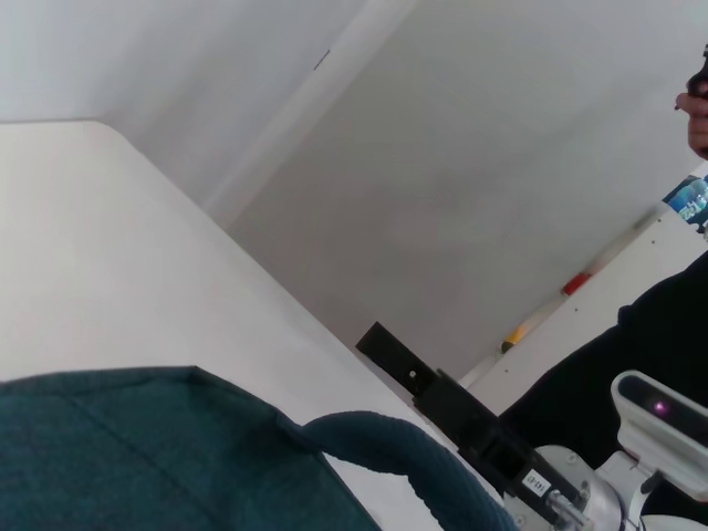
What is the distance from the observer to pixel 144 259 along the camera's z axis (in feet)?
1.850

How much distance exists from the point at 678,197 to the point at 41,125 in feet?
4.841

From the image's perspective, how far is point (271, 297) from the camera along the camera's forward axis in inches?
26.86

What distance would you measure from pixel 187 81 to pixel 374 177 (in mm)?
796

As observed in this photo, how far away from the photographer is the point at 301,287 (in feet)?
5.448

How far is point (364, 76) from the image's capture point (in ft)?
4.838

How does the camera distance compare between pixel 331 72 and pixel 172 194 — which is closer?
pixel 172 194

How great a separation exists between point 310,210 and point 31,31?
1.106 meters

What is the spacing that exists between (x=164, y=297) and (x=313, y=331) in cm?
19.0

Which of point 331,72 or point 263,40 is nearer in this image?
point 263,40

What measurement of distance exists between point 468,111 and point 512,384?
0.726 meters

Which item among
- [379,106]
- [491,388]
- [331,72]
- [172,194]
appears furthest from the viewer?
[491,388]

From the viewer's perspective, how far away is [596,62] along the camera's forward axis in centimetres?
142.9

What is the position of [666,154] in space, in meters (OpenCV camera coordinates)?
(0.710, -0.256, 1.515)

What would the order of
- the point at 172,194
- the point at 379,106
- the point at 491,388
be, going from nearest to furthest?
the point at 172,194 → the point at 379,106 → the point at 491,388

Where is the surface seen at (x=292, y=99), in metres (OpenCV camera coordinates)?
(-0.097, -0.304, 1.207)

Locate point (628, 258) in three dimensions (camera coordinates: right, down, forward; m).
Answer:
(0.681, -0.026, 1.642)

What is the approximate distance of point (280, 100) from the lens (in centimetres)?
114.8

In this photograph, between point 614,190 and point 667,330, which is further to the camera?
point 614,190

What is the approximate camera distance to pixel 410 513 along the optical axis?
0.574m

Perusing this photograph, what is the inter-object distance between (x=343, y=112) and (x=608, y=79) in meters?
0.568

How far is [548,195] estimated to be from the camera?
5.057 ft

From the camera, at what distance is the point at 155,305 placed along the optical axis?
0.530m
